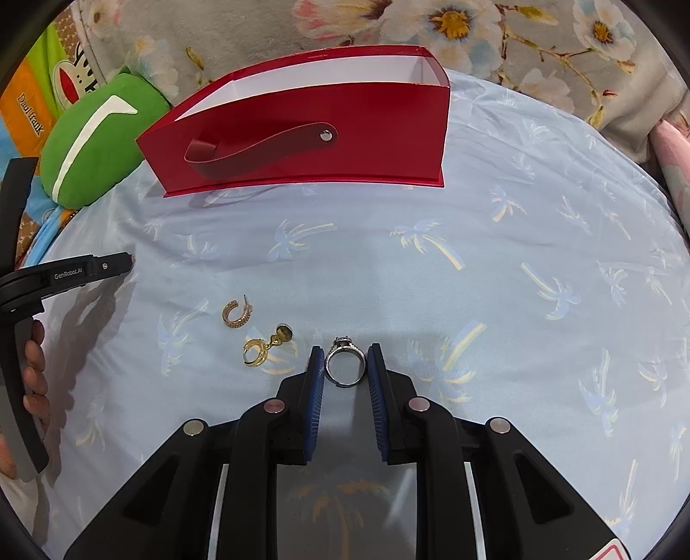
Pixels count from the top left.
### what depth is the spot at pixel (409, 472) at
The camera depth at the spot at pixel (409, 472) is 9.3 cm.

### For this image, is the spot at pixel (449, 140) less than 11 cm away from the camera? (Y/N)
N.

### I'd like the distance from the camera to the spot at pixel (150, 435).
Looking through the camera, the spot at pixel (150, 435) is about 10.5 cm away.

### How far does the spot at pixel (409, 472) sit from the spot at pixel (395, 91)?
The segment joining the spot at pixel (395, 91) and the spot at pixel (409, 472) has a length of 22.5 cm.

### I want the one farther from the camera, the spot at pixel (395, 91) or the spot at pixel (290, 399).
Of the spot at pixel (395, 91) and the spot at pixel (290, 399), the more remote from the camera is the spot at pixel (395, 91).

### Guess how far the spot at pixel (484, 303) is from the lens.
From where the picture was taken, the spot at pixel (484, 303) is about 14.0 cm away.

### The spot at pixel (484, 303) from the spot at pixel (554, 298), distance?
The 3D distance between the spot at pixel (484, 303) and the spot at pixel (554, 298) comes to 5.7 cm.

